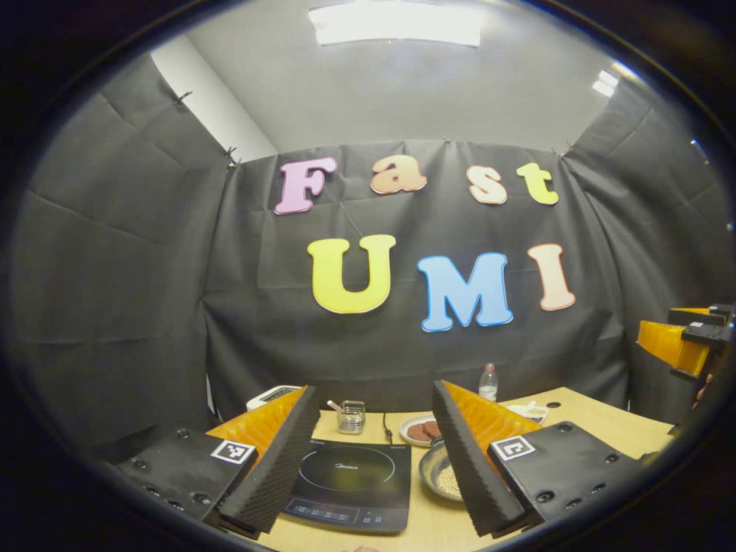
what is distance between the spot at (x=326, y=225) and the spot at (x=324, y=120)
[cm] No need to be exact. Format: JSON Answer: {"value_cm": 213}
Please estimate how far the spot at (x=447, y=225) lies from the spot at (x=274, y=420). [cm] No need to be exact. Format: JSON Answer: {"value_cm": 102}
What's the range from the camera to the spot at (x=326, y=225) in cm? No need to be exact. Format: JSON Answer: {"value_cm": 103}
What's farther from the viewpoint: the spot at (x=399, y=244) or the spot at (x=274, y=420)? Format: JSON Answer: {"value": "spot at (x=399, y=244)"}
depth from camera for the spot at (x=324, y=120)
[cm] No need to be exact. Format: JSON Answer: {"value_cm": 222}
